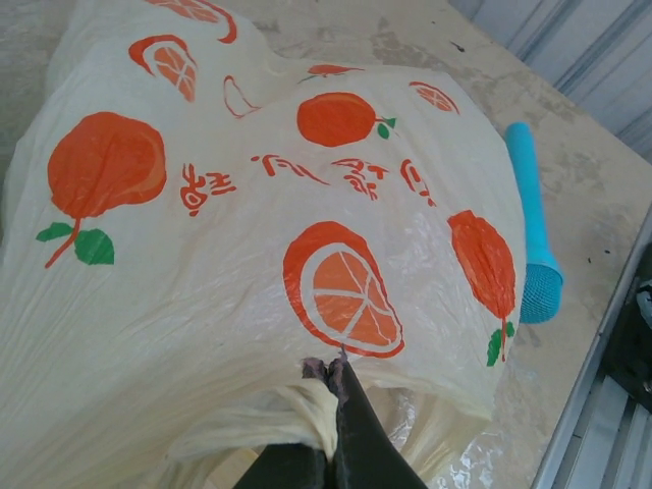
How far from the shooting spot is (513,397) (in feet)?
0.931

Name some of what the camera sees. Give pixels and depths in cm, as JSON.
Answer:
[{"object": "blue stick", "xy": [535, 224], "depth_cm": 32.7}, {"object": "bag", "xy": [255, 234], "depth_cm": 15.2}]

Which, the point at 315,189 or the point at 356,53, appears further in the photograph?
the point at 356,53

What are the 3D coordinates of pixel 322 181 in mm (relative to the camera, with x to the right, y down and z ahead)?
(0, -27, 176)

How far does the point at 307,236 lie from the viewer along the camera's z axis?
0.151m

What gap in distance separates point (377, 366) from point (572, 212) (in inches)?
14.83

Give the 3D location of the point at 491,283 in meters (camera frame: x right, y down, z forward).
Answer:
(0.084, 0.021, 0.196)

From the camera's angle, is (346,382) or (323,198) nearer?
(346,382)

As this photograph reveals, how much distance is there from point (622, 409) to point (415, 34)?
0.458 meters

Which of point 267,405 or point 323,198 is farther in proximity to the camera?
point 323,198

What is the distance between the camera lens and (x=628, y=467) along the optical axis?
283mm

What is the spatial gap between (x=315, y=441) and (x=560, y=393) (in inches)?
12.02

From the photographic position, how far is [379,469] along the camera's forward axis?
2.20 inches

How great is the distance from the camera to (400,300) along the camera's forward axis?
0.161 metres

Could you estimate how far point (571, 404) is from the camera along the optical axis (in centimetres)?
29.5

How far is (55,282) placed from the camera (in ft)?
0.426

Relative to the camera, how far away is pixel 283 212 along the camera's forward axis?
15.9 centimetres

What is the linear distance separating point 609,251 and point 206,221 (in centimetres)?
42.0
